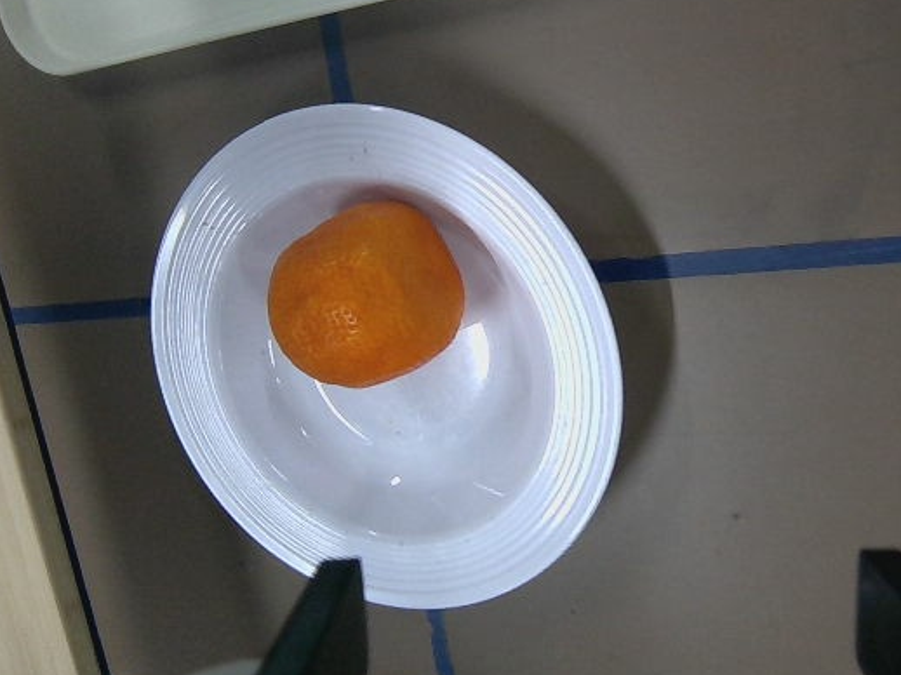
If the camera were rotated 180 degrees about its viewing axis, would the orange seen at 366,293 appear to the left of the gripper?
no
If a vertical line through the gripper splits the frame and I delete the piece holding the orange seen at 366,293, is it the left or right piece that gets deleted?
left
